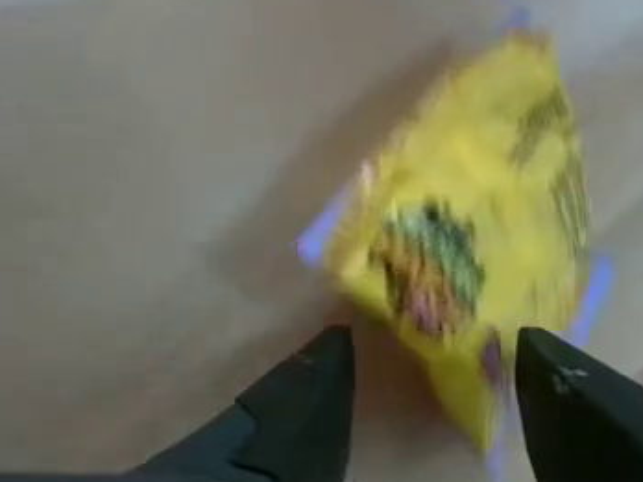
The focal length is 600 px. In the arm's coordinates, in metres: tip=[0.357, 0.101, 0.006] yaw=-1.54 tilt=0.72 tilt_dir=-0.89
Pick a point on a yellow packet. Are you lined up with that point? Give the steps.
Yellow packet: at (475, 222)
Going straight down, the gripper lands at: (441, 359)
Offset right in the image ≈ 0.003 m
Offset up in the image ≈ 0.025 m
Image right, in the arm's axes = (cos(yaw), sin(yaw)) = (cos(-1.54), sin(-1.54)) = (0.031, -1.000)
Image up, in the arm's axes = (-sin(yaw), cos(yaw)) = (1.000, 0.031)
Move = offset right × image right + offset up × image up = 0.003 × (0.031, -1.000) + 0.025 × (1.000, 0.031) = (0.025, -0.002) m
Goal = tip + move = (0.357, 0.101) + (0.025, -0.002) = (0.382, 0.099) m
Distance to move = √(0.025² + (-0.002)²) = 0.025 m
Lined up (within 0.02 m)? 0.025 ≥ 0.02, so no
